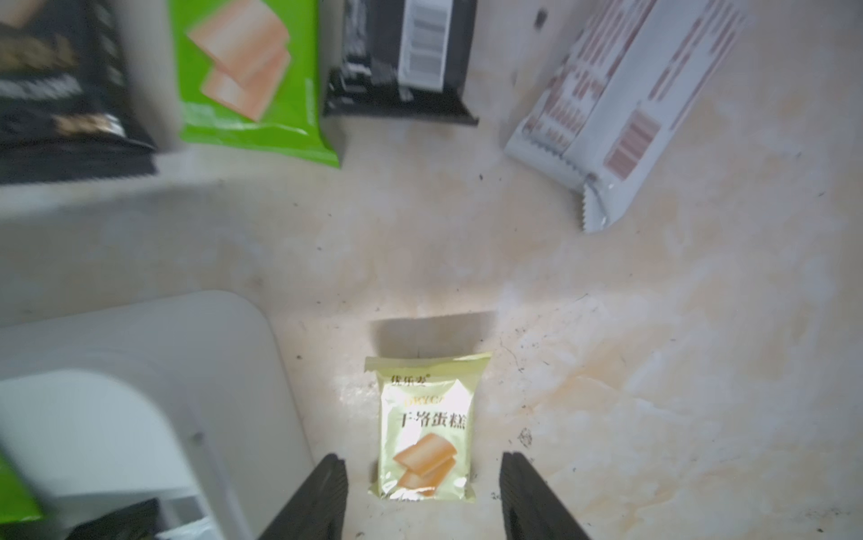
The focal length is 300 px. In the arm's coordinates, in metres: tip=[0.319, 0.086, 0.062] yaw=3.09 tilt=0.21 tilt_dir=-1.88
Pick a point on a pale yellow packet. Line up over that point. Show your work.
Pale yellow packet: at (427, 426)
Going straight down, the gripper lands at: (423, 386)
Offset right in the picture ≈ 0.002 m
Offset up in the picture ≈ -0.019 m
Picture right, in the arm's axes = (cos(yaw), sin(yaw)) = (cos(3.09), sin(3.09)) = (-0.999, 0.052)
Picture up, in the arm's axes = (-sin(yaw), cos(yaw)) = (-0.052, -0.999)
Move = offset right × picture right + offset up × picture up = 0.002 × (-0.999, 0.052) + (-0.019) × (-0.052, -0.999) = (-0.001, 0.019) m
Goal = tip + move = (0.319, 0.086) + (-0.001, 0.019) = (0.318, 0.105) m
Length of the move = √((-0.001)² + 0.019²) = 0.019 m
Lined up already (within 0.02 m)? 0.019 < 0.02, so yes
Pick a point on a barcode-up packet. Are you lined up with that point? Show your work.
Barcode-up packet: at (410, 61)
Going straight down, the gripper lands at: (423, 386)
Offset right in the picture ≈ -0.005 m
Offset up in the picture ≈ 0.111 m
Picture right, in the arm's axes = (cos(yaw), sin(yaw)) = (cos(3.09), sin(3.09)) = (-0.999, 0.052)
Picture up, in the arm's axes = (-sin(yaw), cos(yaw)) = (-0.052, -0.999)
Move = offset right × picture right + offset up × picture up = -0.005 × (-0.999, 0.052) + 0.111 × (-0.052, -0.999) = (-0.001, -0.111) m
Goal = tip + move = (0.319, 0.086) + (-0.001, -0.111) = (0.318, -0.025) m
Length of the move = √((-0.001)² + (-0.111)²) = 0.111 m
Lined up (within 0.02 m)? 0.111 ≥ 0.02, so no
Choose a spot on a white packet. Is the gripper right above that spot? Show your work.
White packet: at (621, 93)
Going straight down, the gripper lands at: (423, 386)
Offset right in the picture ≈ 0.069 m
Offset up in the picture ≈ 0.105 m
Picture right, in the arm's axes = (cos(yaw), sin(yaw)) = (cos(3.09), sin(3.09)) = (-0.999, 0.052)
Picture up, in the arm's axes = (-sin(yaw), cos(yaw)) = (-0.052, -0.999)
Move = offset right × picture right + offset up × picture up = 0.069 × (-0.999, 0.052) + 0.105 × (-0.052, -0.999) = (-0.074, -0.101) m
Goal = tip + move = (0.319, 0.086) + (-0.074, -0.101) = (0.245, -0.015) m
Length of the move = √((-0.074)² + (-0.101)²) = 0.125 m
Lined up (within 0.02 m)? 0.125 ≥ 0.02, so no
